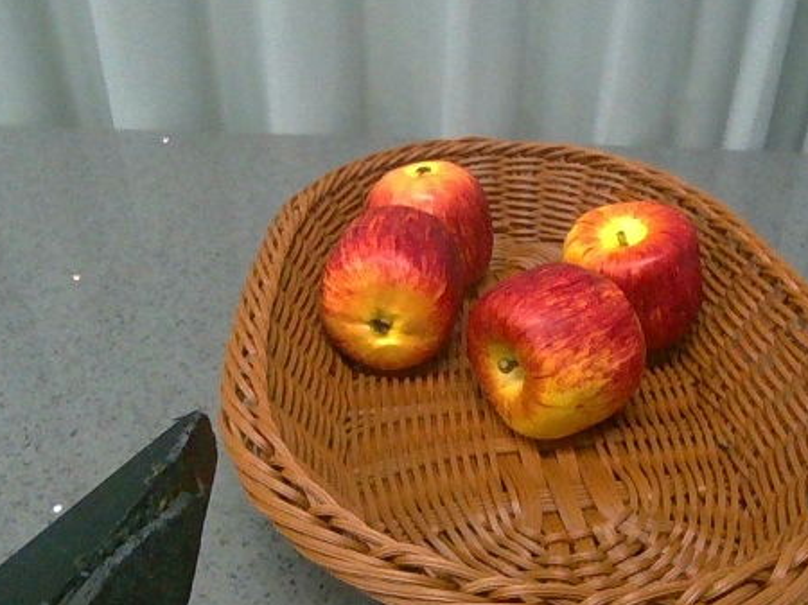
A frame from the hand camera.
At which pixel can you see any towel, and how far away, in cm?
No towel in view.
